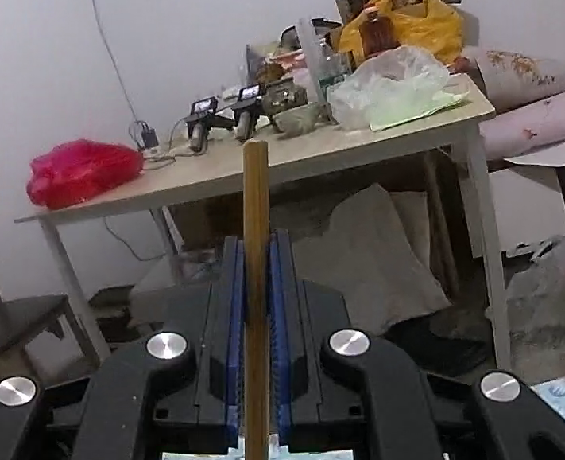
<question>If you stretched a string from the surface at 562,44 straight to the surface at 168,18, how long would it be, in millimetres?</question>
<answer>1874 millimetres</answer>
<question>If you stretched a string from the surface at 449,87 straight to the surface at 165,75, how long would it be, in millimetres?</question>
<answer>1758 millimetres</answer>
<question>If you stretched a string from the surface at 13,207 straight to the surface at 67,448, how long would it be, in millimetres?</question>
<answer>1926 millimetres</answer>
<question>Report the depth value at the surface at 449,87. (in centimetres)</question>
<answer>91.2 centimetres</answer>
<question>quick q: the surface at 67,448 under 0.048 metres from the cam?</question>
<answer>no</answer>
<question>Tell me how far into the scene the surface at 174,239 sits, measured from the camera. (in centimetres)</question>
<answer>193.3 centimetres</answer>
